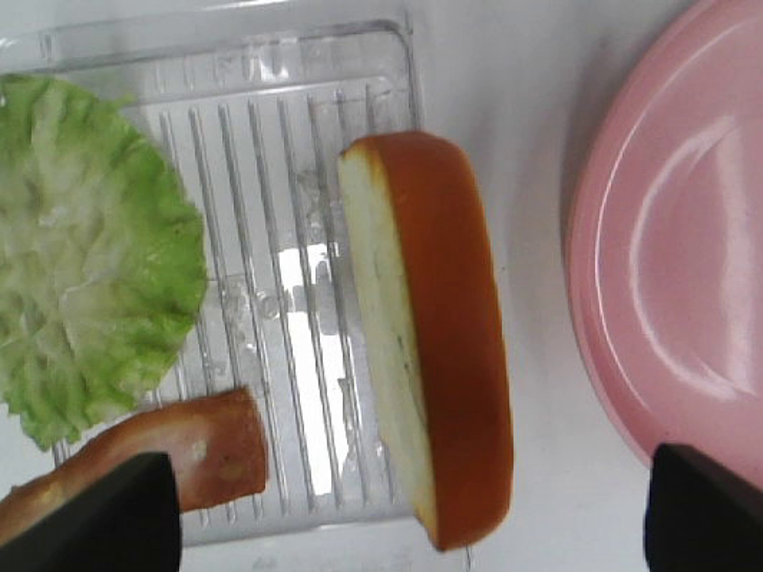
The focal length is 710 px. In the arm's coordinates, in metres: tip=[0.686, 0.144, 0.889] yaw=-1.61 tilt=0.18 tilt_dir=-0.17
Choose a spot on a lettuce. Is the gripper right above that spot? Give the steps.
Lettuce: pixel (62, 316)
Spot straight below the gripper: (405, 446)
Offset right in the picture ≈ -0.110 m
Offset up in the picture ≈ 0.007 m
Picture right, in the arm's axes = (cos(yaw), sin(yaw)) = (cos(-1.61), sin(-1.61)) = (-0.039, -0.999)
Picture up, in the arm's axes = (-sin(yaw), cos(yaw)) = (0.999, -0.039)
Move = offset right * picture right + offset up * picture up = -0.110 * (-0.039, -0.999) + 0.007 * (0.999, -0.039) = (0.011, 0.110) m
Goal = tip + move = (0.686, 0.144) + (0.011, 0.110) = (0.697, 0.254) m
Distance to move = sqrt(0.011^2 + 0.110^2) = 0.111 m
Lined up (within 0.02 m)? 0.111 >= 0.02, so no
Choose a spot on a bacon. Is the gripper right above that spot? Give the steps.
Bacon: pixel (185, 456)
Spot straight below the gripper: (405, 446)
Offset right in the picture ≈ -0.080 m
Offset up in the picture ≈ -0.055 m
Picture right, in the arm's axes = (cos(yaw), sin(yaw)) = (cos(-1.61), sin(-1.61)) = (-0.039, -0.999)
Picture up, in the arm's axes = (-sin(yaw), cos(yaw)) = (0.999, -0.039)
Move = offset right * picture right + offset up * picture up = -0.080 * (-0.039, -0.999) + (-0.055) * (0.999, -0.039) = (-0.052, 0.082) m
Goal = tip + move = (0.686, 0.144) + (-0.052, 0.082) = (0.634, 0.226) m
Distance to move = sqrt((-0.052)^2 + 0.082^2) = 0.097 m
Lined up (within 0.02 m)? 0.097 >= 0.02, so no
